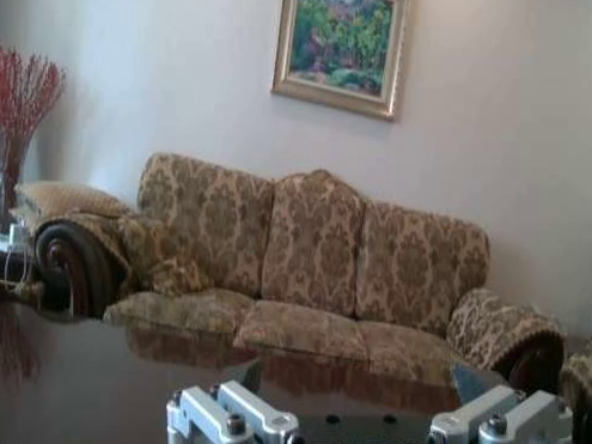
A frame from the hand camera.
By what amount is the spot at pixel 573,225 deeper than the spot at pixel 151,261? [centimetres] 58 cm
